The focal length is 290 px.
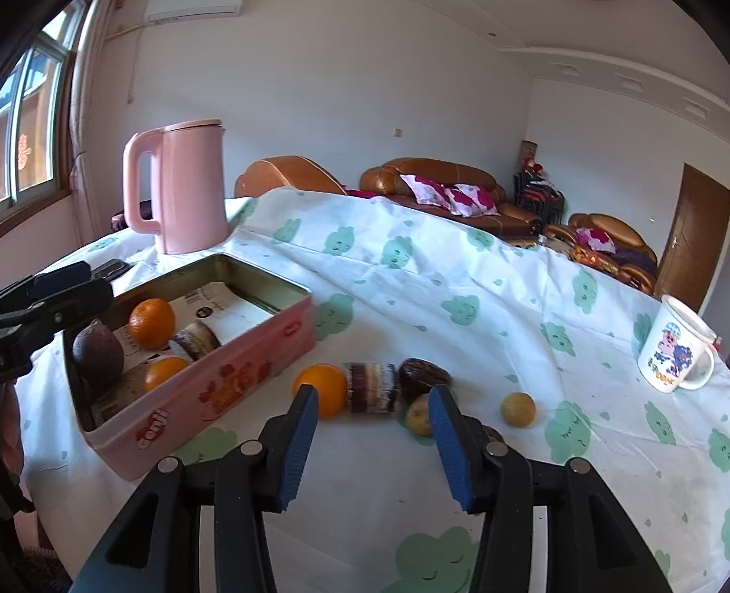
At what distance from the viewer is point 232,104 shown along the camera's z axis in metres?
1.79

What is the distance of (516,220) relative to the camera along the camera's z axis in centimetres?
292.5

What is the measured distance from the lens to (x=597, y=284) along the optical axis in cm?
32.4

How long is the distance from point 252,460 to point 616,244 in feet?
12.77

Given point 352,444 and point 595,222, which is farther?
point 595,222

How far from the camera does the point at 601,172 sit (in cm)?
278.1

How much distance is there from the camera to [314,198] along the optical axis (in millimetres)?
495

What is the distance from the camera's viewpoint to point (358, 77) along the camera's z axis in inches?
86.09

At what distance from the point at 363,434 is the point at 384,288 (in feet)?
0.65

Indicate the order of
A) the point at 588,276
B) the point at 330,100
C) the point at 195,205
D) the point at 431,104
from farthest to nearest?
the point at 431,104
the point at 330,100
the point at 195,205
the point at 588,276

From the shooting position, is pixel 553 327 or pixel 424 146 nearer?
pixel 553 327

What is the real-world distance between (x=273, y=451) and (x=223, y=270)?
276 millimetres

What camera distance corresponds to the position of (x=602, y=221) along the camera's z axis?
2714 mm

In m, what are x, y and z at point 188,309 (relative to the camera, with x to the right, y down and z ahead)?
(-0.185, 0.011, 0.266)

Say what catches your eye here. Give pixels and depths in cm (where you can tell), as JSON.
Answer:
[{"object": "dark fruit", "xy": [423, 377], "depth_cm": 18.5}, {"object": "cartoon mug", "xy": [675, 351]}, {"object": "tin", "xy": [226, 384], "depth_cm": 16.8}]

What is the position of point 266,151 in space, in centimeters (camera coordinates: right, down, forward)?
(-83.1, -122.7, 214.8)

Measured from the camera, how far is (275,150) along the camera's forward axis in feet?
7.18

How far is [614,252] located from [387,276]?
342.6cm
